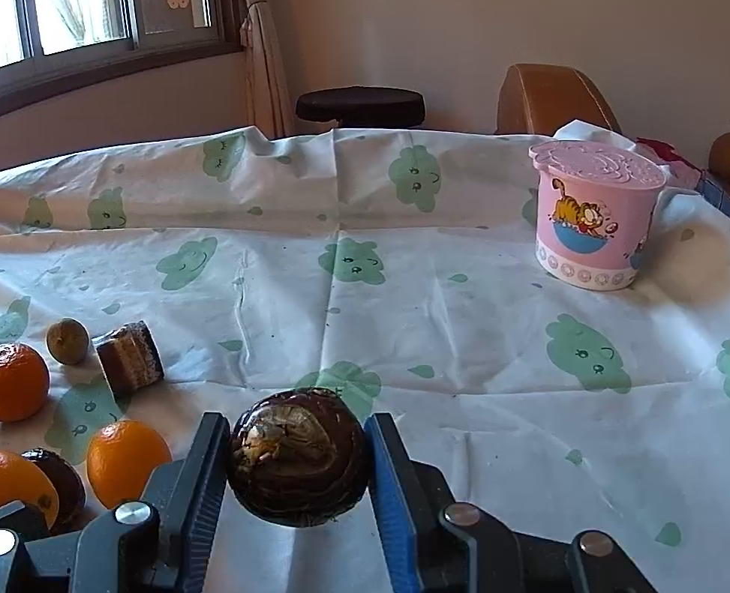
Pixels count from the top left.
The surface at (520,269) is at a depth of 13 in.
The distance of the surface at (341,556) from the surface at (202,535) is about 3 in.
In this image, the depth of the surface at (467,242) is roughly 14 in.
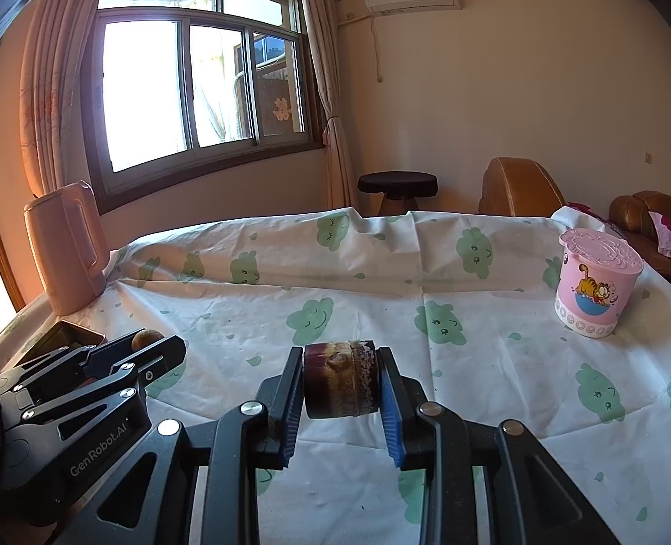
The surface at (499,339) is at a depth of 8 in.
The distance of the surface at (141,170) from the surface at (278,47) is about 60 in.
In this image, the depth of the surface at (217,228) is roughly 16 in.
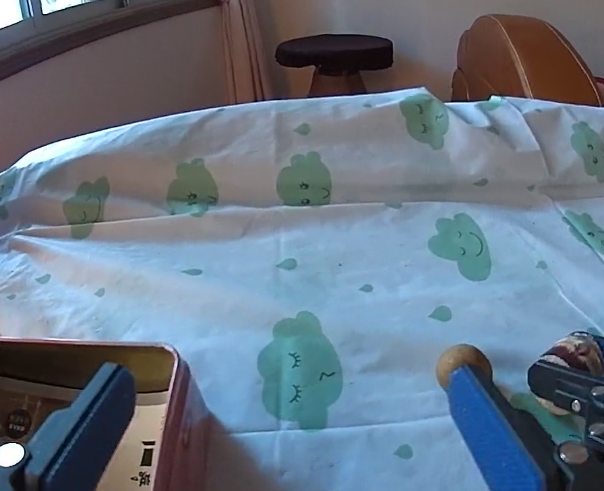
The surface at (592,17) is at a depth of 66 in.
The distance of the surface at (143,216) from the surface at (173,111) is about 65 in.
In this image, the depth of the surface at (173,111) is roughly 70 in.
